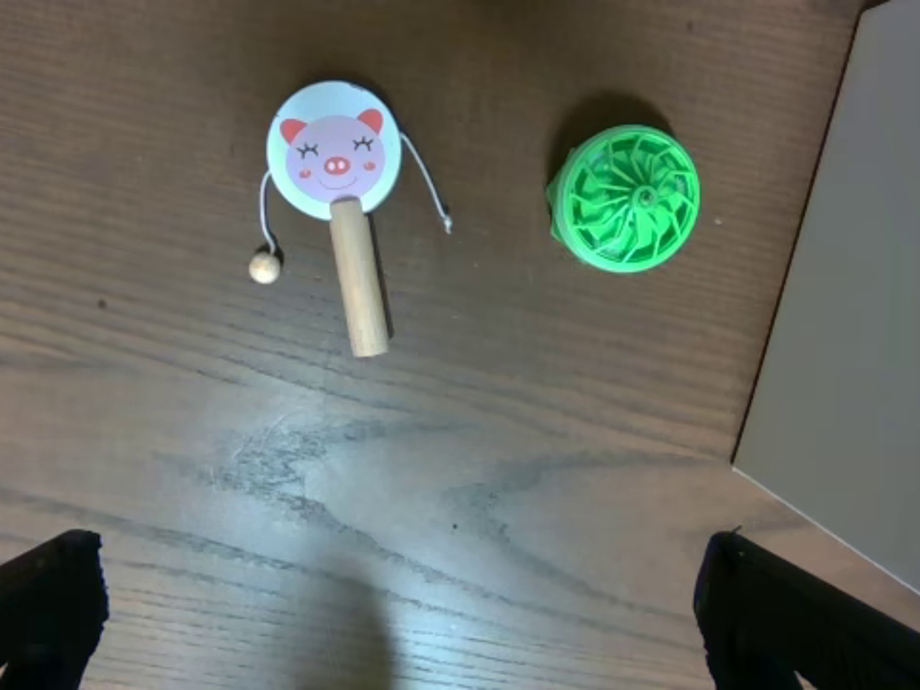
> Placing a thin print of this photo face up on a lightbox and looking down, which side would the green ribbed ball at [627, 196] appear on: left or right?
right
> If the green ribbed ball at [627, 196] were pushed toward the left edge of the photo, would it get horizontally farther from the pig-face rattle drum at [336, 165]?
no
